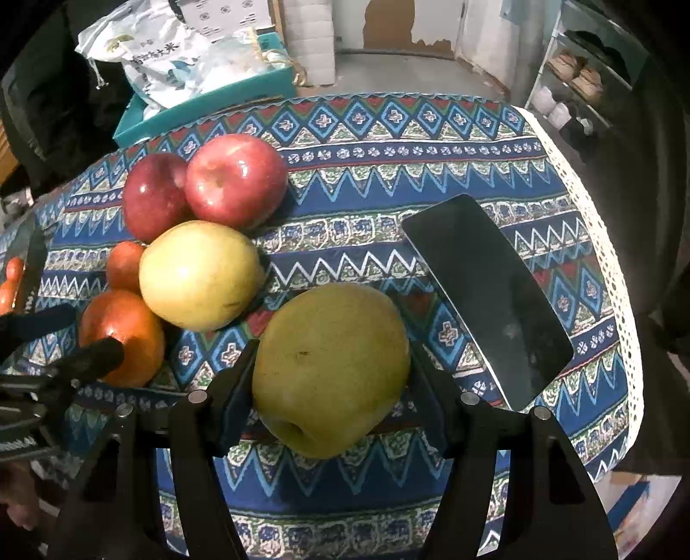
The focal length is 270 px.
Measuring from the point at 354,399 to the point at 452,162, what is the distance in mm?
224

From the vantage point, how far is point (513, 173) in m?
0.20

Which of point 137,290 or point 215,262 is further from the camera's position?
point 137,290

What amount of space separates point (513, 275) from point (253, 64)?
1.614 feet

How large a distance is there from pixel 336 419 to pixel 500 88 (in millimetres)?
1619

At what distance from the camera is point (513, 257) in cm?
16.5

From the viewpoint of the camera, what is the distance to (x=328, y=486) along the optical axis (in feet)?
0.38

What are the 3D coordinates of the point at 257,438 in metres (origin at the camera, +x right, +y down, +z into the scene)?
(-0.045, 0.095, 0.133)

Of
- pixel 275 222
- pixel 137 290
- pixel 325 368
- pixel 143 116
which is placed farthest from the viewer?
pixel 143 116

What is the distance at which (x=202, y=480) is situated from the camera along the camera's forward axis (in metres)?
0.04

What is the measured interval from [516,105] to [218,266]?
136.2 cm

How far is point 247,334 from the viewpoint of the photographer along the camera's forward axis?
16.8 centimetres

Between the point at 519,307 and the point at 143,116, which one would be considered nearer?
the point at 519,307

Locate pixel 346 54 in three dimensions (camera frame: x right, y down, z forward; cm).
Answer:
(7.2, -123.3, 108.0)

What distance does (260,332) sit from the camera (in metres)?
0.17

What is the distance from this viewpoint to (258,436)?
134 millimetres

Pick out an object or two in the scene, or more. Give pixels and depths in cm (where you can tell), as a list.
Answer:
- green-yellow pear (332, 366): 7.8 cm
- shoe rack (578, 82)
- black phone (487, 297): 15.6 cm

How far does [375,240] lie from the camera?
191 mm
